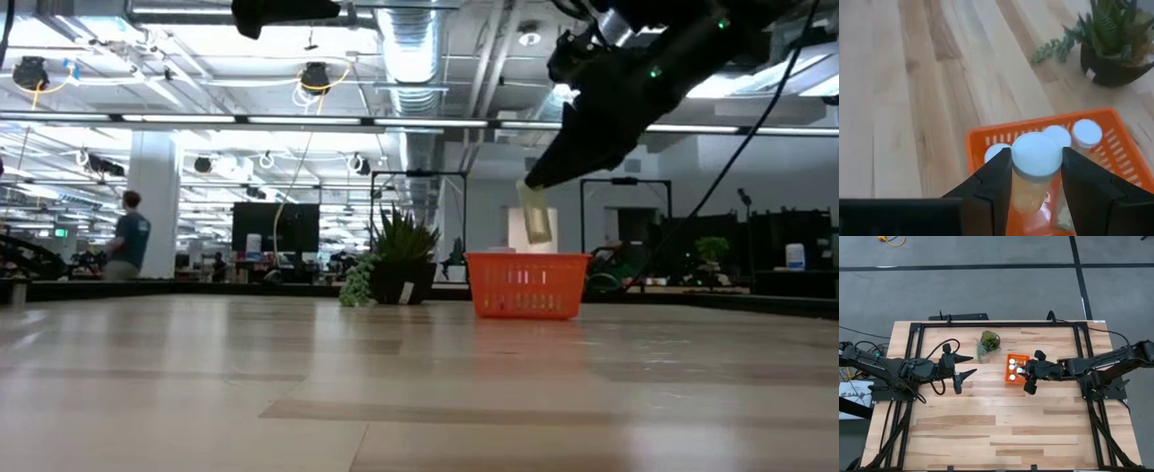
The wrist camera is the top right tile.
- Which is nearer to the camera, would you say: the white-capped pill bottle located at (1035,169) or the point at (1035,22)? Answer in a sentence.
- Between the point at (1035,22) and the white-capped pill bottle located at (1035,169), the nearer to the camera turns out to be the white-capped pill bottle located at (1035,169).
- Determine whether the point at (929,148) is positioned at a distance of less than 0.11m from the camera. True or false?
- False.
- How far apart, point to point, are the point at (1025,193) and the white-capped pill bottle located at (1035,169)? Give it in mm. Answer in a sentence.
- The Euclidean distance from the point at (1025,193) to the white-capped pill bottle located at (1035,169) measures 30mm.
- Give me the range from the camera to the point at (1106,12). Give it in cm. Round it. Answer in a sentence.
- Seen from the camera, the point at (1106,12) lies at a depth of 22cm.
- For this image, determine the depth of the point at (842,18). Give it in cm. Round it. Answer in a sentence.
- The point at (842,18) is at a depth of 38cm.
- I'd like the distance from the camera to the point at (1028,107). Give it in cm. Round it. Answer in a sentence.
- Relative to the camera, the point at (1028,107) sits at a depth of 28cm.
